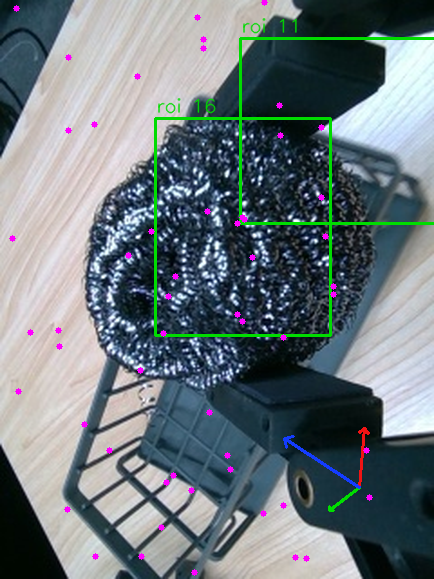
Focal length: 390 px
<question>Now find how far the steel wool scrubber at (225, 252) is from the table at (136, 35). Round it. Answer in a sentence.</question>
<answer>The distance from the table at (136, 35) to the steel wool scrubber at (225, 252) is 31 centimeters.</answer>
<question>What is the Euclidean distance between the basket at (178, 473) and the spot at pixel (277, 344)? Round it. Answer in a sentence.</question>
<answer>The distance from the basket at (178, 473) to the spot at pixel (277, 344) is 23 centimeters.</answer>
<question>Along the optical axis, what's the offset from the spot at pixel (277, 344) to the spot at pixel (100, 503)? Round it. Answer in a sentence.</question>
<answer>In this image, the spot at pixel (100, 503) is behind the spot at pixel (277, 344) by roughly 29 centimeters.</answer>
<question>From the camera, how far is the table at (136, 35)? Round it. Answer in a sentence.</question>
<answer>The photo places the table at (136, 35) at a depth of 31 centimeters.</answer>
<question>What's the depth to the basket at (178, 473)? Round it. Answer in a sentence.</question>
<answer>Looking through the camera, the basket at (178, 473) is about 27 centimeters away.</answer>
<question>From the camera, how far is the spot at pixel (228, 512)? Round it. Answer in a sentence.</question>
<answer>The distance between the lens and the spot at pixel (228, 512) is 18 centimeters.</answer>
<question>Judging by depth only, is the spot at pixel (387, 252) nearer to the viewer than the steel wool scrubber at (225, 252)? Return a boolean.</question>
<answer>false</answer>
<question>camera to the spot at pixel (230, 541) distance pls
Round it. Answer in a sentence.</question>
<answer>Judging by eye, the spot at pixel (230, 541) is 24 centimeters from the camera.</answer>
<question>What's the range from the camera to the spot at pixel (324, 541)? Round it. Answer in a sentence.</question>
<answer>The spot at pixel (324, 541) appears at a camera distance of 26 centimeters.</answer>
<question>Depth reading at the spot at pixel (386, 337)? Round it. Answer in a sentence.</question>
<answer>The depth of the spot at pixel (386, 337) is 23 centimeters.</answer>
